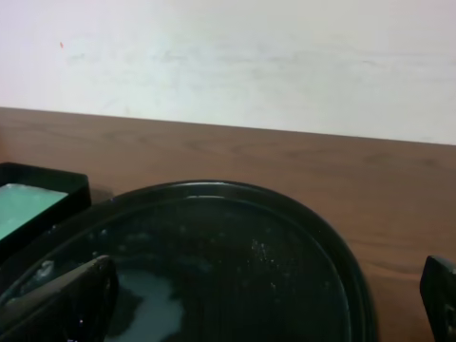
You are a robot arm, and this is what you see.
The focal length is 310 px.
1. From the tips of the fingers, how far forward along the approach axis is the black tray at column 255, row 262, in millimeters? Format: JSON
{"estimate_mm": 176}
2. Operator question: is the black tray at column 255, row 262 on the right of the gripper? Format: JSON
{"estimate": false}
